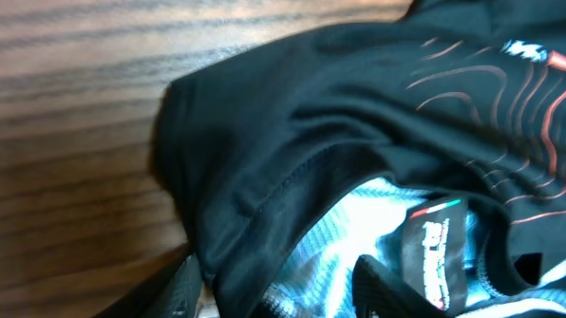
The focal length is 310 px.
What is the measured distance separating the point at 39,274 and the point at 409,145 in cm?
12.4

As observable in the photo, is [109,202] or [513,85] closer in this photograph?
[109,202]

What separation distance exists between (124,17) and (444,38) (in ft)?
0.387

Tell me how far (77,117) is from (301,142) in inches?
2.65

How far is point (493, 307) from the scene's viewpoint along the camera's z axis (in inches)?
5.17

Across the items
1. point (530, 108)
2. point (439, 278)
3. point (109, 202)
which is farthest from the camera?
point (530, 108)

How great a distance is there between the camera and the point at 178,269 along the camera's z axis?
0.078m

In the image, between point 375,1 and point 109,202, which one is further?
point 375,1

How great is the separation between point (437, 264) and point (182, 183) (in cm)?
9.6

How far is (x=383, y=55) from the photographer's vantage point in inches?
4.45

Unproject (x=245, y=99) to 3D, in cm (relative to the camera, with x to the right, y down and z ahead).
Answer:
(-1.2, -1.9, 9.8)

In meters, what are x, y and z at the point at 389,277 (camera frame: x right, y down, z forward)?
(0.026, 0.029, 0.075)

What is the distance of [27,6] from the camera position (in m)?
0.083

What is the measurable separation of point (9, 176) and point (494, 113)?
0.561ft

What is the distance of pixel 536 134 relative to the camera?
0.449 ft

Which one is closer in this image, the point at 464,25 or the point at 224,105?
the point at 224,105

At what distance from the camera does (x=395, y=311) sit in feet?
0.211

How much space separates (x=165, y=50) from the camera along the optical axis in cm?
9.6

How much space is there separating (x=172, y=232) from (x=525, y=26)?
0.179 metres

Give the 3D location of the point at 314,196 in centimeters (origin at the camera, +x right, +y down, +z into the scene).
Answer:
(1.0, 1.2, 10.0)

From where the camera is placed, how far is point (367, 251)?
109mm

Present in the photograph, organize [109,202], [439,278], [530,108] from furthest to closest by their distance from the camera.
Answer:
[530,108] > [439,278] > [109,202]

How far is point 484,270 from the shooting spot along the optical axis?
128mm
